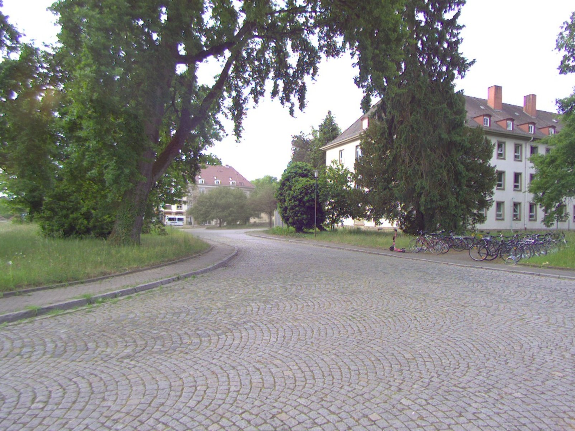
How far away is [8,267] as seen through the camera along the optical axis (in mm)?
7205

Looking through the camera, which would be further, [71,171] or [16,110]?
[71,171]

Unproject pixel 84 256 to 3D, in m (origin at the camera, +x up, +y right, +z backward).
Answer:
(-1.06, -5.40, -9.18)

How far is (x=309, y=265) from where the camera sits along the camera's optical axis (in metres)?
11.6

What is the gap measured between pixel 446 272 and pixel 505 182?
40.5 metres

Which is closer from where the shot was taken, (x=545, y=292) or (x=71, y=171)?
(x=545, y=292)

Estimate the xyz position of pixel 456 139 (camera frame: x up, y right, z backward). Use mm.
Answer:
(4552, 10497, -22565)

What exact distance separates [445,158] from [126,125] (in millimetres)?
20722

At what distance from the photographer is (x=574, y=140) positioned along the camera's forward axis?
29.6 metres

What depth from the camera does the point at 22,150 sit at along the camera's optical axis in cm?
1179

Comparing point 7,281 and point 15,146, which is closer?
point 7,281

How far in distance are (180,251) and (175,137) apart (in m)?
6.07

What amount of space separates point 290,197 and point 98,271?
24435 mm

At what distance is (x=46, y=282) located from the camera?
744cm

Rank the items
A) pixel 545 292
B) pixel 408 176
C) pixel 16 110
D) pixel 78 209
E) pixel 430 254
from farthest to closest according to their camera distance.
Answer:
pixel 408 176 → pixel 78 209 → pixel 430 254 → pixel 16 110 → pixel 545 292

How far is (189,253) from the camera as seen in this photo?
13953 millimetres

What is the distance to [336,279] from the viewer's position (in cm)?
891

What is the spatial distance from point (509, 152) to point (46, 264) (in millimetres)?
49623

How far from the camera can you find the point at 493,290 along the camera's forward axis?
315 inches

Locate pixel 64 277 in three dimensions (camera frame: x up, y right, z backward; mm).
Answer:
(-1356, -5099, -7857)

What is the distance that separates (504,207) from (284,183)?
28670 millimetres

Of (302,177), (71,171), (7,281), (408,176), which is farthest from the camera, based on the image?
(302,177)

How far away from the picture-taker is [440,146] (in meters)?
24.3
